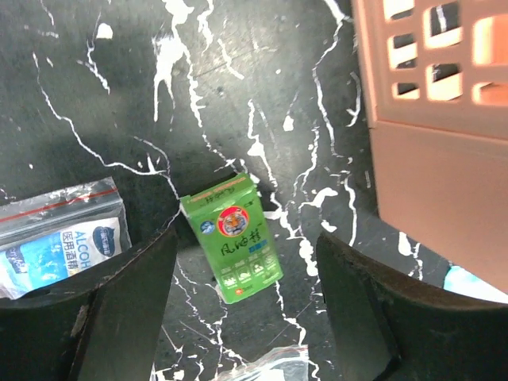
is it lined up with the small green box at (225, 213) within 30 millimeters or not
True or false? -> true
